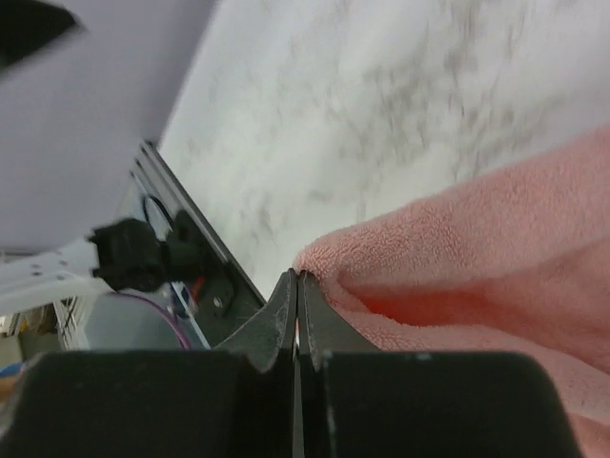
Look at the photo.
(1) Depth of the surface at x=581, y=299 from the viewer?
A: 9.7 inches
B: 14.8 inches
Solution: A
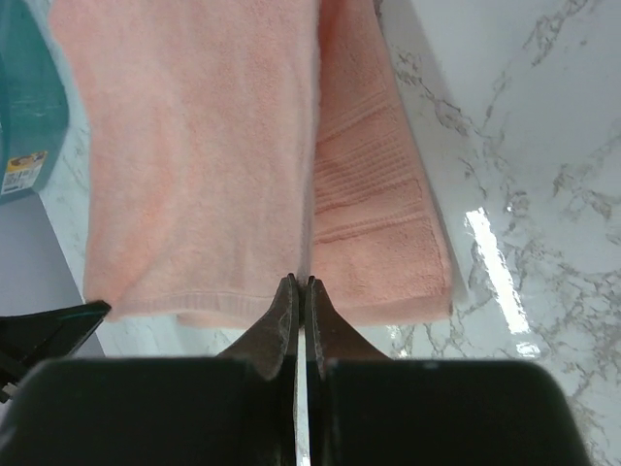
(2) Depth of the surface at x=539, y=51 from the viewer?
A: 6.3 inches
B: 1.5 inches
C: 3.1 inches
Solution: A
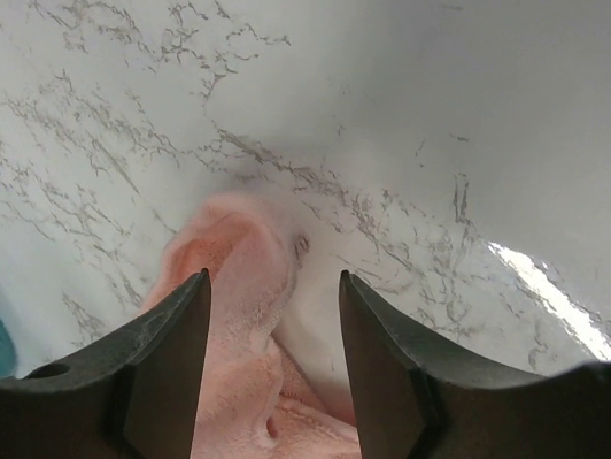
(3) Depth of the surface at x=368, y=257 from the viewer?
A: 7.7 inches
B: 31.7 inches
C: 15.6 inches
D: 3.8 inches
Solution: A
